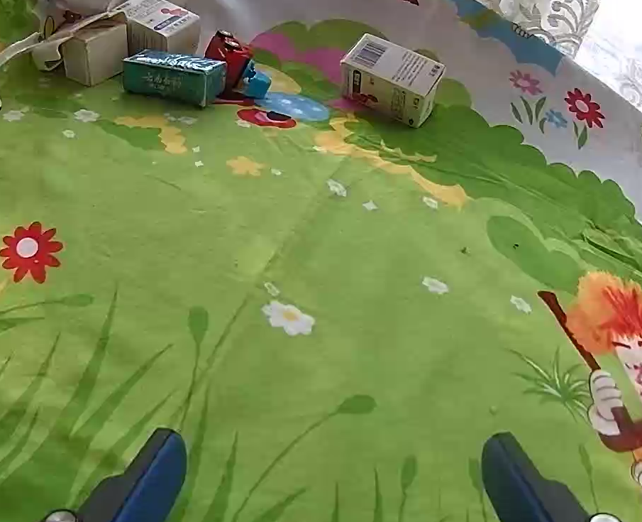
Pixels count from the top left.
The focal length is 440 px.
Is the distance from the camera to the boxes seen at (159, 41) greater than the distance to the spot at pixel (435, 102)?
no
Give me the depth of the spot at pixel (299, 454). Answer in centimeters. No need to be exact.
14cm
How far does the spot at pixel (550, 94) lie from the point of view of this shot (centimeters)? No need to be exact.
34cm
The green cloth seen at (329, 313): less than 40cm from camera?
yes
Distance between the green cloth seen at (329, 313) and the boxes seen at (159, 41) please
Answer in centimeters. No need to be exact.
26cm
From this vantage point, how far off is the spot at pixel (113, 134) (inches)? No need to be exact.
10in
